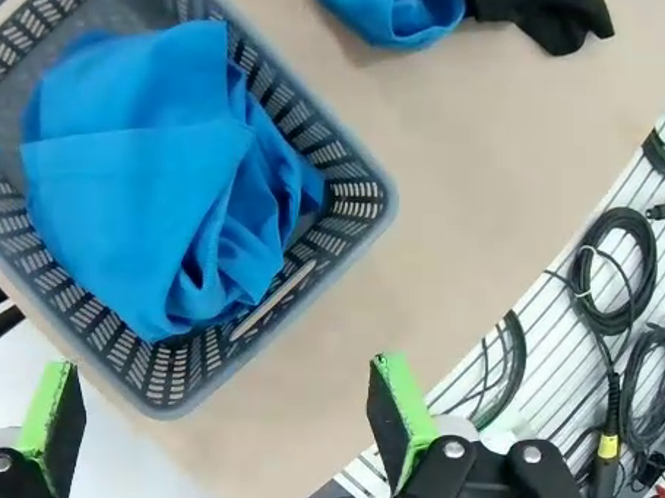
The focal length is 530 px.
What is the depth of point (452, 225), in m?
0.47
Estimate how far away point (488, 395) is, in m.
0.62
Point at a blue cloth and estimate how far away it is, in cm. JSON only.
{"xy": [171, 192], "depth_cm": 28.1}
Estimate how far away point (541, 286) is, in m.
0.63
